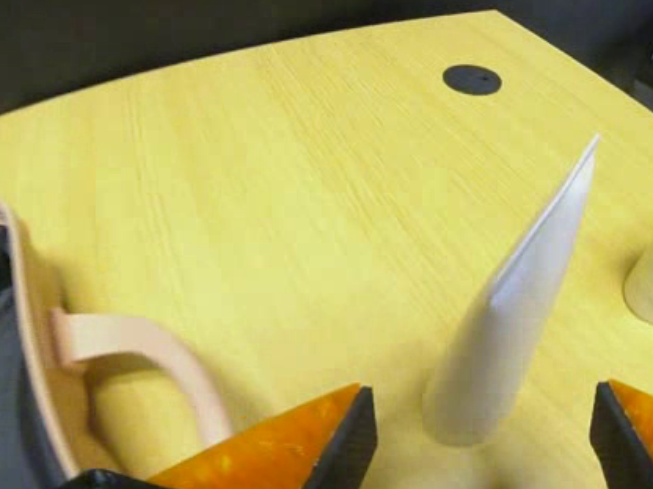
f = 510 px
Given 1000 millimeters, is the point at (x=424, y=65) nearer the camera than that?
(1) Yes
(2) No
(1)
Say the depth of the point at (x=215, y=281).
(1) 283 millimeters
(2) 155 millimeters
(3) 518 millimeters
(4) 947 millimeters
(1)
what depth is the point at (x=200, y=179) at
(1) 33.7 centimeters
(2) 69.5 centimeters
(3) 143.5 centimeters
(1)
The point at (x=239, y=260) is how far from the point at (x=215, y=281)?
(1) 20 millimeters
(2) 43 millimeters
(1)
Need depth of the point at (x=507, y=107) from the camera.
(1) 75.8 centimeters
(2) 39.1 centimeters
(2)
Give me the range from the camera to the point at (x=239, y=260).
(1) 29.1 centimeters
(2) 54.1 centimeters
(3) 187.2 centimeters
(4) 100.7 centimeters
(1)
